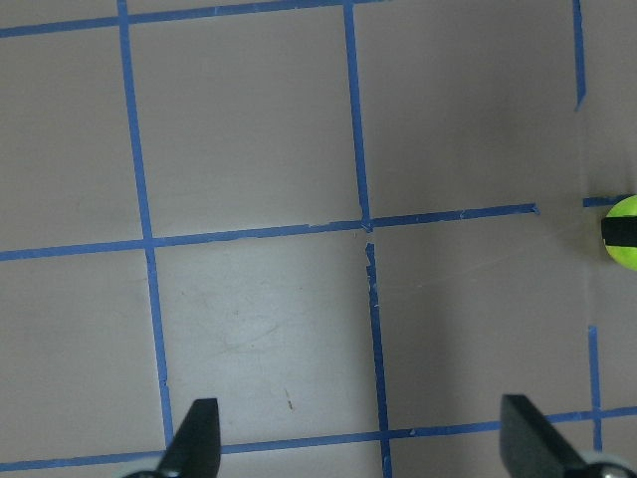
Question: The spot at (173, 460) vs the spot at (301, 73): is the first one nearer the camera?
Answer: Yes

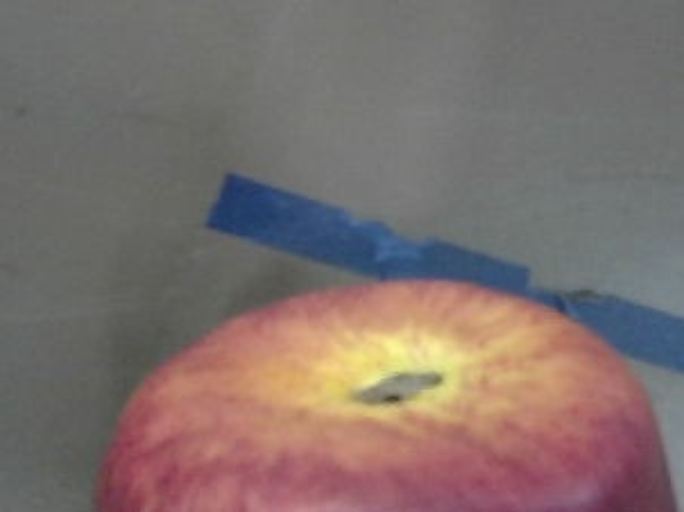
Question: The spot at (497, 472) vs the spot at (682, 118): is the first one nearer the camera?
Answer: Yes

